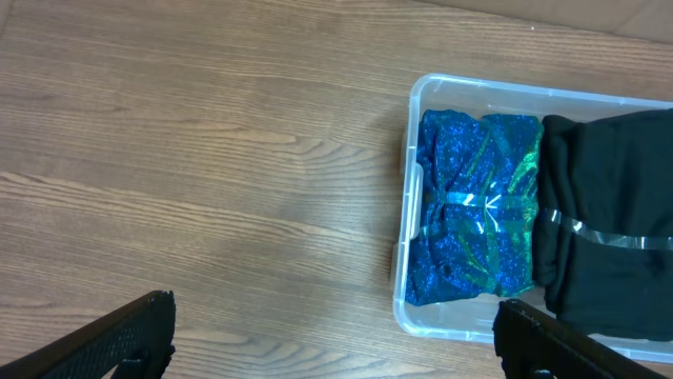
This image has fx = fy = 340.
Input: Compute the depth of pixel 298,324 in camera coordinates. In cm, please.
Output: 45.8
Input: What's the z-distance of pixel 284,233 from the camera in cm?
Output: 47.7
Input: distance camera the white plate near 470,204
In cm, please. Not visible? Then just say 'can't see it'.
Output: can't see it
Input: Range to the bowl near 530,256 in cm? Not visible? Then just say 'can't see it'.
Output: can't see it
